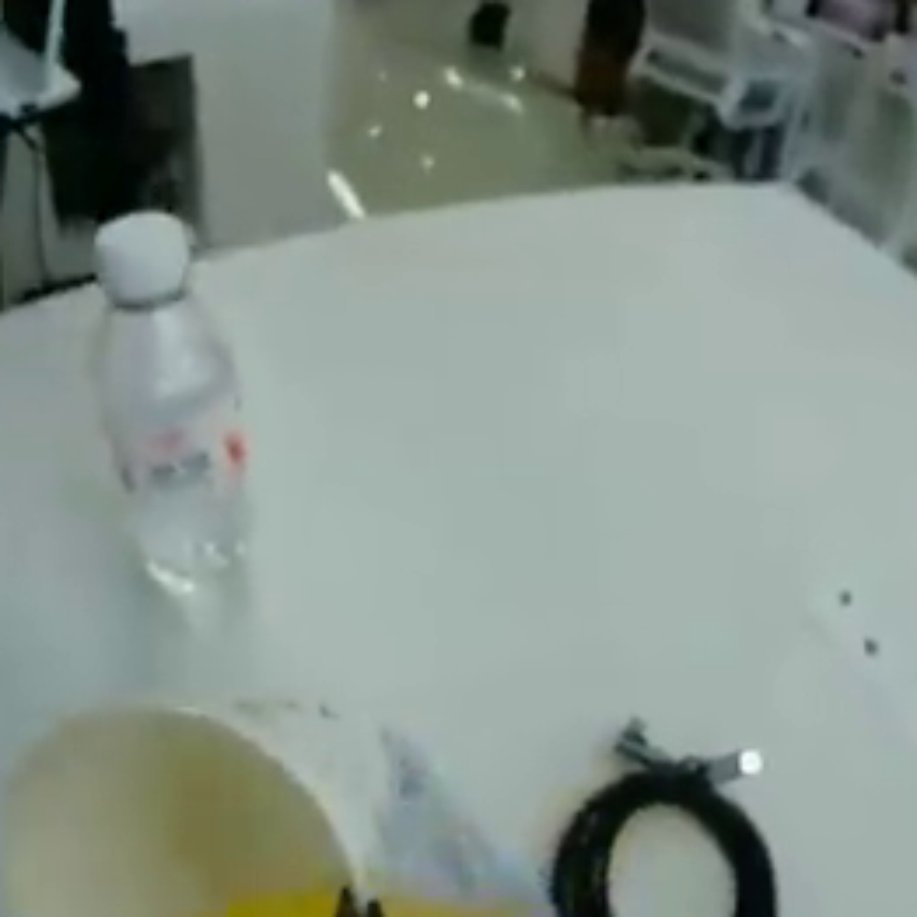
Q: Hey, can you tell me if the bottle is narrower than 0.09 m? (yes/no)
A: Yes
Q: which way would the cup have to go, left or right, to be in the middle of the frame horizontally?
A: right
Q: In the displayed image, does the bottle lie down or up relative to the cup?
A: up
